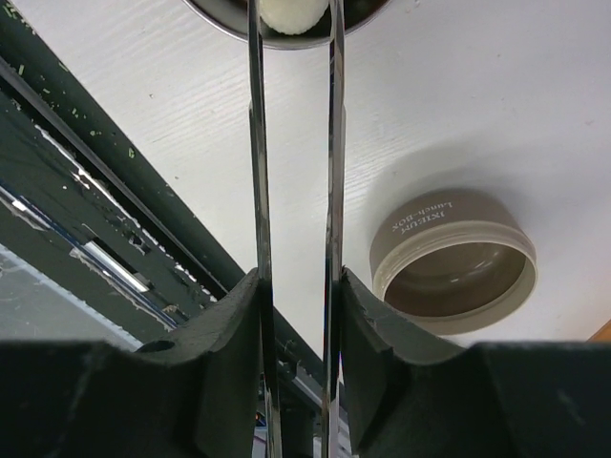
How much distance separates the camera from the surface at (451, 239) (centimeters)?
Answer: Around 23.3cm
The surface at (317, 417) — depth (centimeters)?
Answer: Around 51.1cm
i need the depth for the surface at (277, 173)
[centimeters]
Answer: Around 26.2cm
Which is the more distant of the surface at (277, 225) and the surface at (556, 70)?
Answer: The surface at (277, 225)
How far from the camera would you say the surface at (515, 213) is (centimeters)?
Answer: Around 28.5cm
